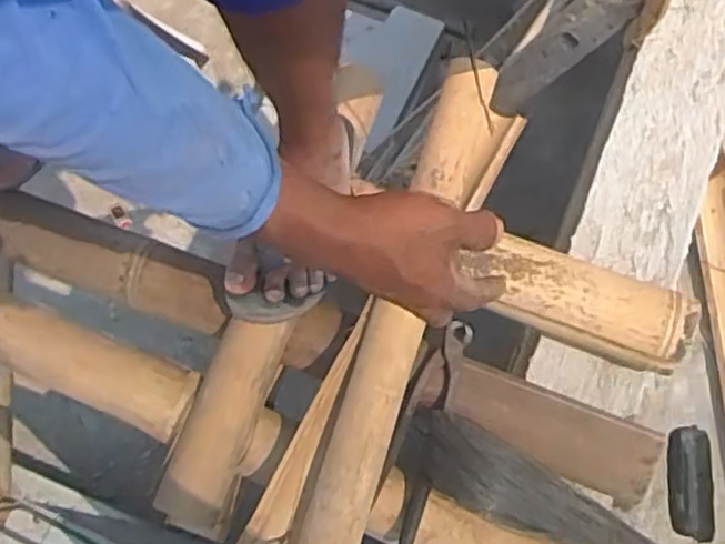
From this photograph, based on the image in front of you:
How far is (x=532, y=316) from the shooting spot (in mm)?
835

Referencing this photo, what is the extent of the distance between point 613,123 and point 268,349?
51.2 cm

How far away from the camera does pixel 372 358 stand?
0.747 metres

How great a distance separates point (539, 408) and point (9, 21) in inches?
24.29

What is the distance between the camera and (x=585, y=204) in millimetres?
927

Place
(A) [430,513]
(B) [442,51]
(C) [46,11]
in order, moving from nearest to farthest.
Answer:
(C) [46,11] → (A) [430,513] → (B) [442,51]

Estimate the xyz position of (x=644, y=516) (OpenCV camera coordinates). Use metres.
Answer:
(0.307, 0.267, 0.849)

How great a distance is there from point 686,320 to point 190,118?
62.1cm

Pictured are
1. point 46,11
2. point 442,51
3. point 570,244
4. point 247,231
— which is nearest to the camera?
point 46,11

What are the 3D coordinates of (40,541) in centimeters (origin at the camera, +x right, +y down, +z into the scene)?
(-60.6, 50.7, 147.8)

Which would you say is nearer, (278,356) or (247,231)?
(247,231)

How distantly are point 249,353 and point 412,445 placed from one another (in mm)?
185

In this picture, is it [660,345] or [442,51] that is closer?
[660,345]

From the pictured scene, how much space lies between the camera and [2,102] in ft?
0.985

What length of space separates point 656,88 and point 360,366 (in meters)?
0.544

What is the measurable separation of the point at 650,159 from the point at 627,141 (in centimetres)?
3.4

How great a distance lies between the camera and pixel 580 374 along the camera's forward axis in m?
0.871

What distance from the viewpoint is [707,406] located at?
90.4 cm

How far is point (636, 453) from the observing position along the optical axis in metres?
0.757

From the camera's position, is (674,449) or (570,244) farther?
(570,244)

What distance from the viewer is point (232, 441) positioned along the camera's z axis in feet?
2.475

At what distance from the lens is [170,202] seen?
1.197ft

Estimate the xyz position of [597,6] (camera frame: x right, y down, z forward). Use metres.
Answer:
(0.284, -0.321, 0.943)
